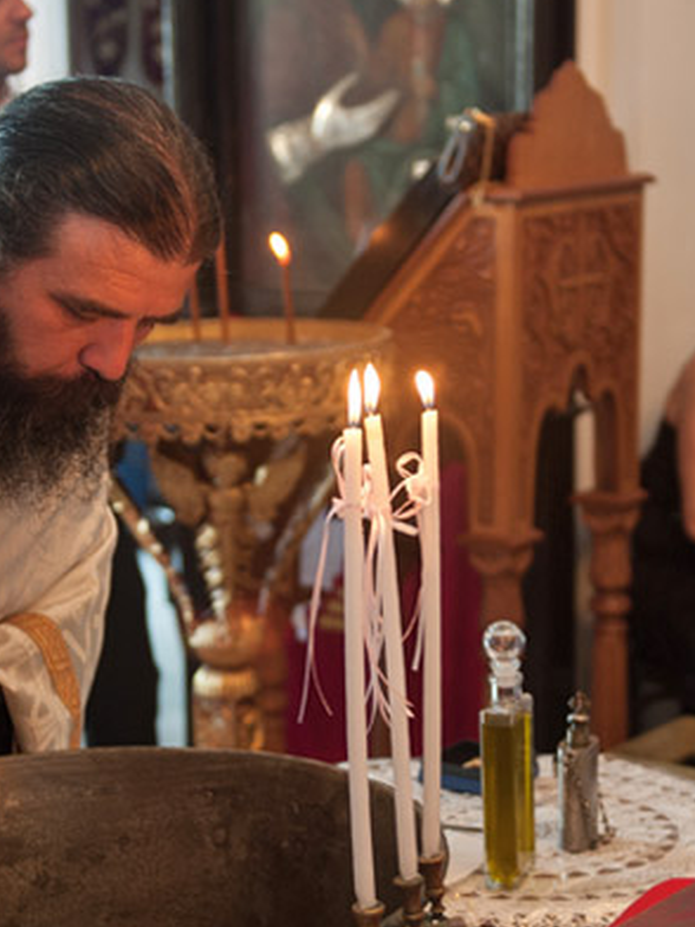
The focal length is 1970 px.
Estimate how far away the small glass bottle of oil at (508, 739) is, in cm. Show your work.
Endpoints: (503, 620), (510, 890)
Physical size ≈ 29.4 cm
Size in pixels = √((510 − 503)² + (890 − 620)²) = 270 px
Depth = focal length × physical size ÷ size in pixels = 1970 × 29.4 ÷ 270 = 214.5 cm
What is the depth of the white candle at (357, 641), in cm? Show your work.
Endpoints: (347, 386), (363, 913)
Physical size ≈ 34.1 cm
Size in pixels = √((363 − 347)² + (913 − 386)²) = 527 px
Depth = focal length × physical size ÷ size in pixels = 1970 × 34.1 ÷ 527 = 127.5 cm
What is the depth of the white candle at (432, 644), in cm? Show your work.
Endpoints: (429, 373), (435, 861)
Physical size ≈ 33.0 cm
Size in pixels = √((435 − 429)² + (861 − 373)²) = 488 px
Depth = focal length × physical size ÷ size in pixels = 1970 × 33.0 ÷ 488 = 133.2 cm
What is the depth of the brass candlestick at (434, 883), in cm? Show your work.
Endpoints: (442, 848), (438, 919)
Physical size ≈ 5.0 cm
Size in pixels = √((442 − 438)² + (919 − 848)²) = 71 px
Depth = focal length × physical size ÷ size in pixels = 1970 × 5.0 ÷ 71 = 138.7 cm
